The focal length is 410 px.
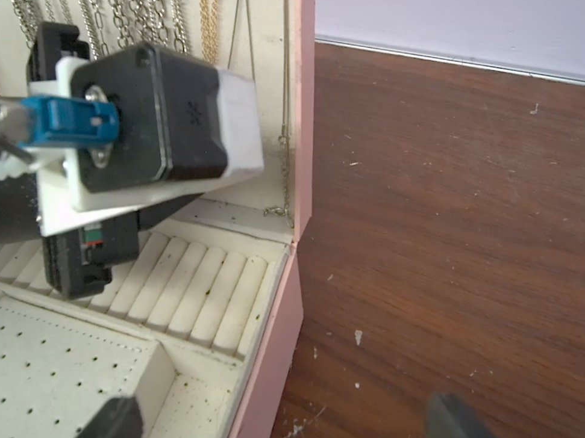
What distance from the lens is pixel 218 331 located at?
0.233 metres

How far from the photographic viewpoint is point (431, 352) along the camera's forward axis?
284mm

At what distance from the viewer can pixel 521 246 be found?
330 mm

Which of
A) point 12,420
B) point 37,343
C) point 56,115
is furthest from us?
point 37,343

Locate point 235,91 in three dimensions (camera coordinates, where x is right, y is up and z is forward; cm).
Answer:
(-1.9, 3.9, 12.8)

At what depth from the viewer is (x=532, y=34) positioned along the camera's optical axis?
0.458m

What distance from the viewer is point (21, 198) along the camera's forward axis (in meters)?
0.162

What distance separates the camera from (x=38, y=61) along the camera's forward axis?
6.77 inches

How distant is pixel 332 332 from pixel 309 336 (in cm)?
1.6

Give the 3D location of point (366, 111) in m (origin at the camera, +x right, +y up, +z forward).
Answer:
(0.082, 0.114, 0.450)

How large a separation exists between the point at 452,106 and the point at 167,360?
373 mm

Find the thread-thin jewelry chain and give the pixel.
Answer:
(285, 64)

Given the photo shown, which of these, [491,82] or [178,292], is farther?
[491,82]

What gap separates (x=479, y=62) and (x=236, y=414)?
471 millimetres

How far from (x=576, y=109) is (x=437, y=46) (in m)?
0.167

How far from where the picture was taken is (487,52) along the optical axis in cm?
48.9

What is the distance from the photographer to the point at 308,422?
261mm

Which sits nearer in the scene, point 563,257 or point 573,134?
point 563,257
